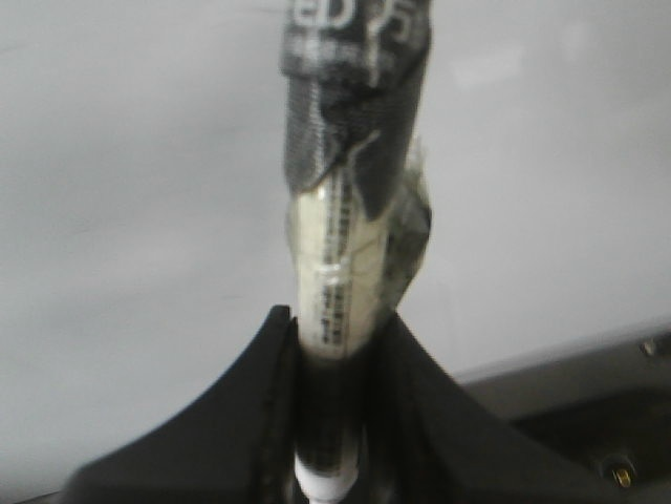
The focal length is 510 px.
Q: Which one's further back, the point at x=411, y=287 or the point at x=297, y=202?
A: the point at x=411, y=287
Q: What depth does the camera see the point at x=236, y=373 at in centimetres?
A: 8.4 centimeters
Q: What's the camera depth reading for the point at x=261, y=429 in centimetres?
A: 6.7 centimeters
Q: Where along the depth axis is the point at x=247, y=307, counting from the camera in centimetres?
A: 22.1 centimeters
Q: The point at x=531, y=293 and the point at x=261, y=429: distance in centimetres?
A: 21.5 centimeters
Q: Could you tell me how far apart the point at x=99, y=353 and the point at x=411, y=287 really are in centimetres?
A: 14.0 centimeters
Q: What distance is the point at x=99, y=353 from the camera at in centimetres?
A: 22.4 centimeters
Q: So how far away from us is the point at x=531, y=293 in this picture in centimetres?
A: 25.4 centimeters
